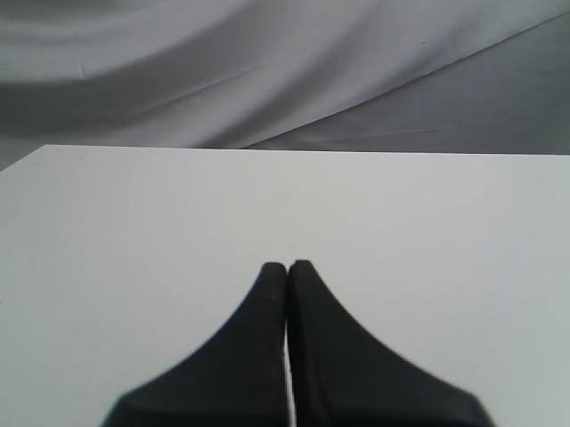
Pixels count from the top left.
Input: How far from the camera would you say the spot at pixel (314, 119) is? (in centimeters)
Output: roughly 118.5 cm
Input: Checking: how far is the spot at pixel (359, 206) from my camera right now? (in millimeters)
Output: roughly 545 mm
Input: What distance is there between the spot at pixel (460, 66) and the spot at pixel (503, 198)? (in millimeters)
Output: roughly 669 mm
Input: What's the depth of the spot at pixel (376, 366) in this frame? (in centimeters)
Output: roughly 6.7 cm
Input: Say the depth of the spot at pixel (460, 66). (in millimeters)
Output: roughly 1104 mm
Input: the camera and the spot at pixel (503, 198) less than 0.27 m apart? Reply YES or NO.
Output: NO
